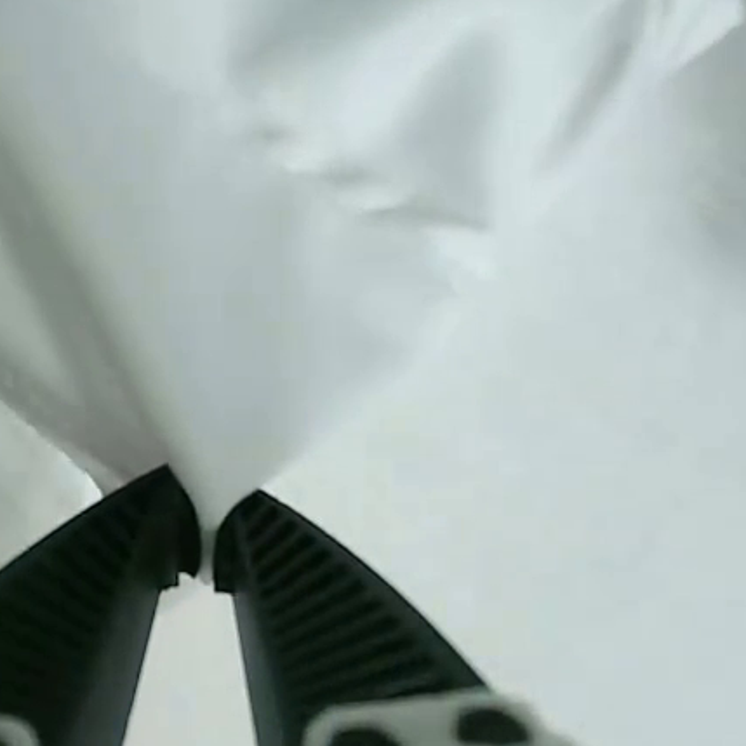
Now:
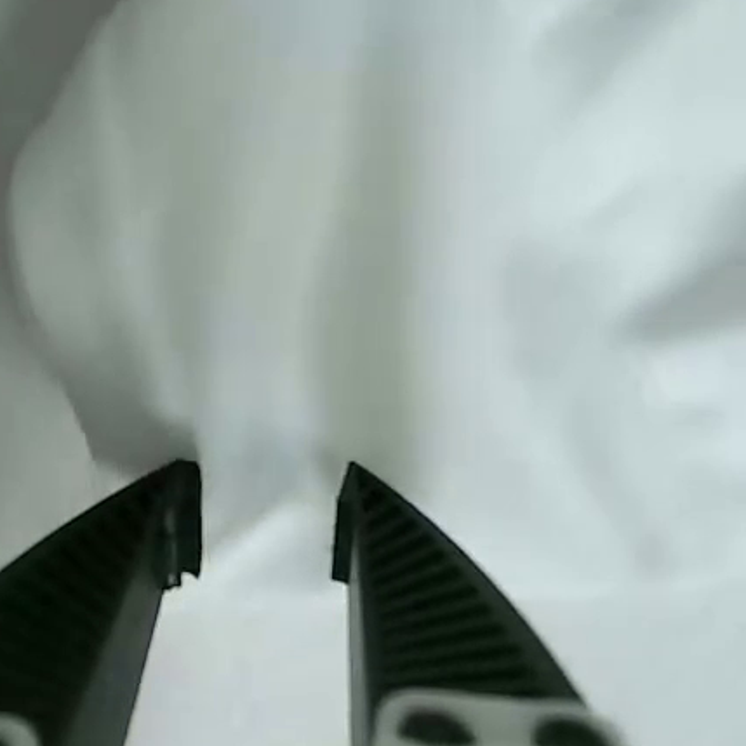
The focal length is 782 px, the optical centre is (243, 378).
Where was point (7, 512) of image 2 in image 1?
out of view
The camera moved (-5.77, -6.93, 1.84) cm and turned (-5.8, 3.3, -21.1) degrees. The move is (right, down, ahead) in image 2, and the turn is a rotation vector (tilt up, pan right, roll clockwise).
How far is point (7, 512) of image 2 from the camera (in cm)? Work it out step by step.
In image 1: out of view, so can't triangulate
Depth ≈ 13.9 cm
